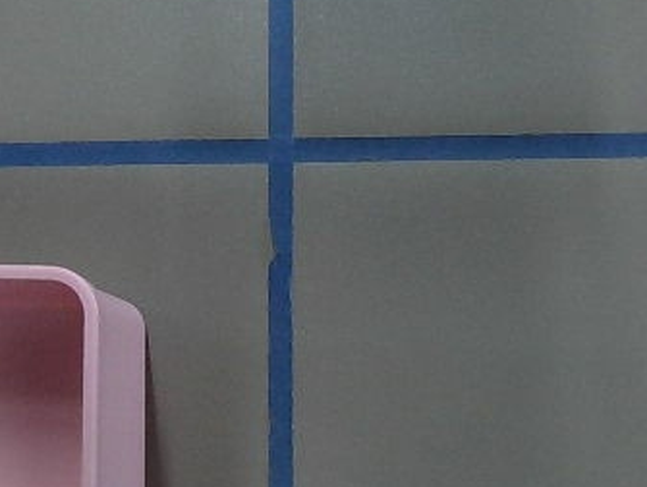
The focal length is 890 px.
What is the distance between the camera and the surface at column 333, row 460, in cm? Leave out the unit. 36.1
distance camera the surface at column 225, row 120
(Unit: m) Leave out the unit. 0.371
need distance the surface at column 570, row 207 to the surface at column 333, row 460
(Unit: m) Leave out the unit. 0.141
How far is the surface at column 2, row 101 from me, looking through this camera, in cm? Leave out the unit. 37.4
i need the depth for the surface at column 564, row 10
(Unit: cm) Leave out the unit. 37.1
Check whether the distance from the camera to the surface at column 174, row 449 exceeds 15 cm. yes
